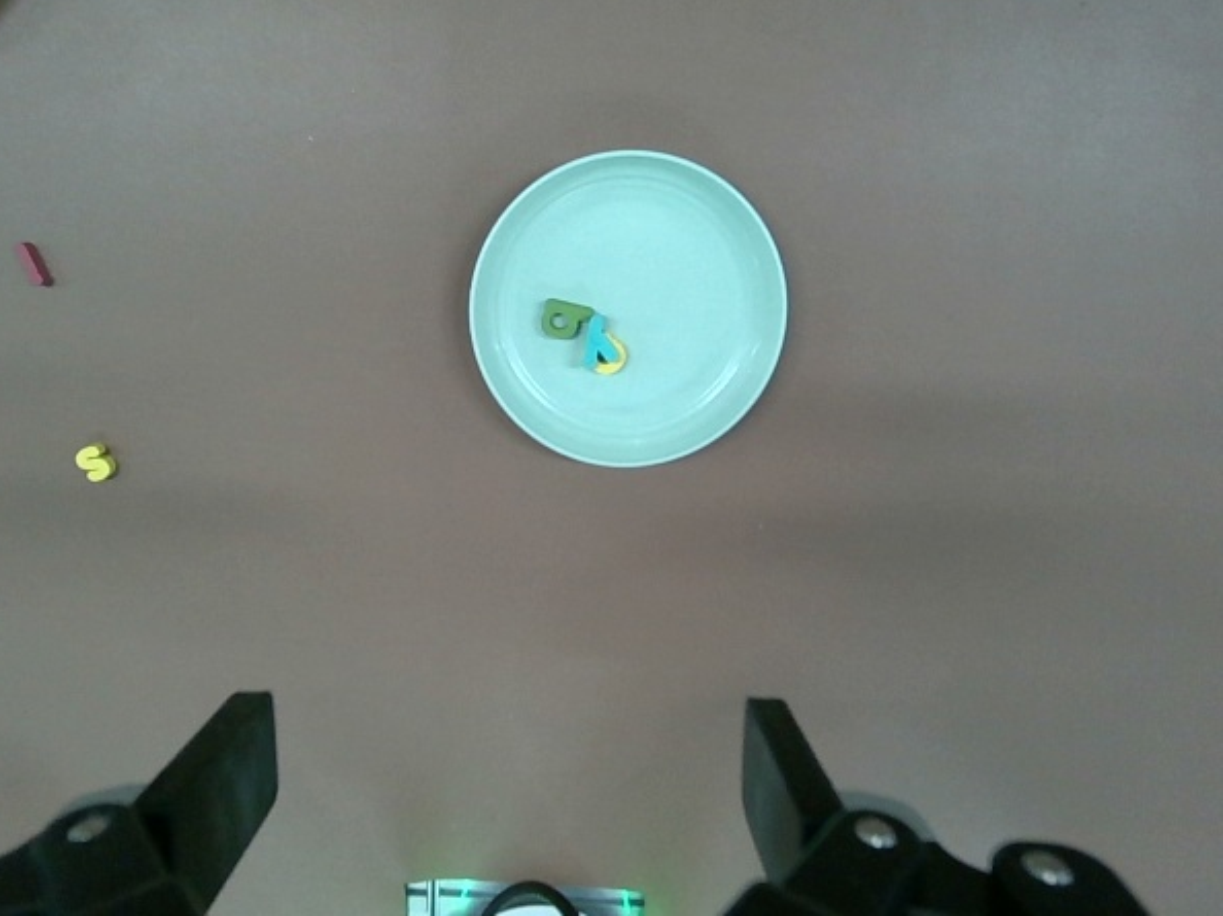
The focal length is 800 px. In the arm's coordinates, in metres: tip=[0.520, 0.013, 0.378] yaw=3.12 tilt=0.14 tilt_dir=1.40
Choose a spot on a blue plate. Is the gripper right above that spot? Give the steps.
Blue plate: pixel (643, 237)
Spot straight below the gripper: (557, 374)
Gap right in the picture ≈ 0.056 m
Gap up in the picture ≈ 0.088 m
Picture right, in the arm's axes = (cos(yaw), sin(yaw)) = (cos(3.12), sin(3.12)) = (-1.000, 0.022)
Picture up, in the arm's axes = (-sin(yaw), cos(yaw)) = (-0.022, -1.000)
Move = gap right × picture right + gap up × picture up = 0.056 × (-1.000, 0.022) + 0.088 × (-0.022, -1.000) = (-0.058, -0.087) m
Target = tip + move = (0.520, 0.013) + (-0.058, -0.087) = (0.462, -0.074) m
Distance to move = √((-0.058)² + (-0.087)²) = 0.105 m
Lined up (within 0.02 m)? 0.105 ≥ 0.02, so no
